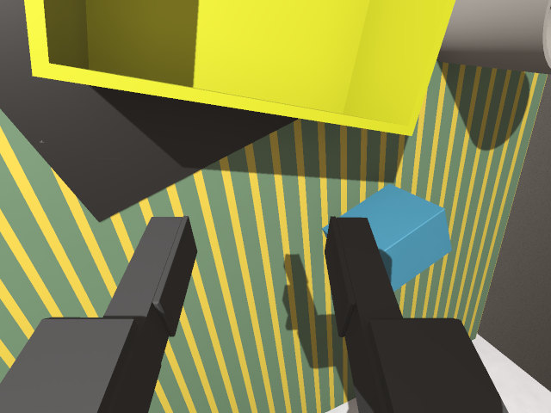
The cup located at <499, 35> sits 8.0 inches from the camera.
The camera's distance to the point at <535, 212> is greater than its distance to the block located at <404, 231> by 75.0 inches.
The vector from the point at <215, 186> to the cup located at <499, 35> has a length of 9.3 inches.
The camera is separated from the point at <199, 151> by 9.0 inches.
